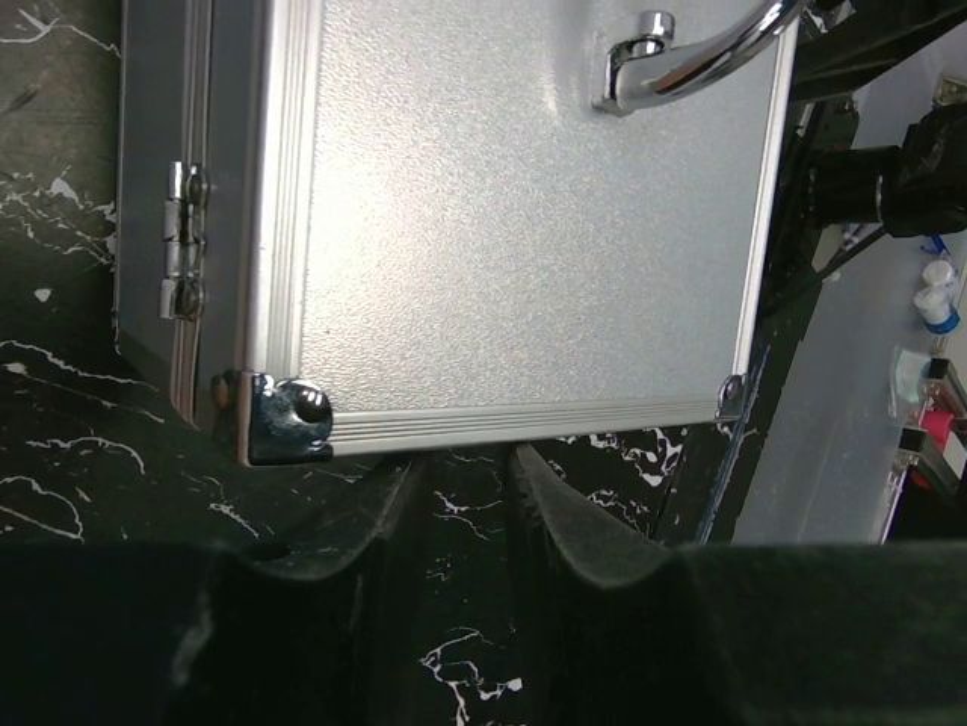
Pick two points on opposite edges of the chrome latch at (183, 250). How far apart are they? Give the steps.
Physical size ≈ 3.2 cm
Endpoints: (180, 318), (188, 167)
Size in the image = sqrt((188 - 180)^2 + (318 - 167)^2) = 151 px
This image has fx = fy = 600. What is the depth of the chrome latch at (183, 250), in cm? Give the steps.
Distance = focal length * physical size / size in the image = 600 * 3.2 / 151 = 12.7 cm
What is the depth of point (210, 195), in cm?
11.5
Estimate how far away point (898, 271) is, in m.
0.70
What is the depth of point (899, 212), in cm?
45.5
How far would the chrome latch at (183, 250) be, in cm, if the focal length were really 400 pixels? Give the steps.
Distance = focal length * physical size / size in the image = 400 * 3.2 / 151 = 8.5 cm
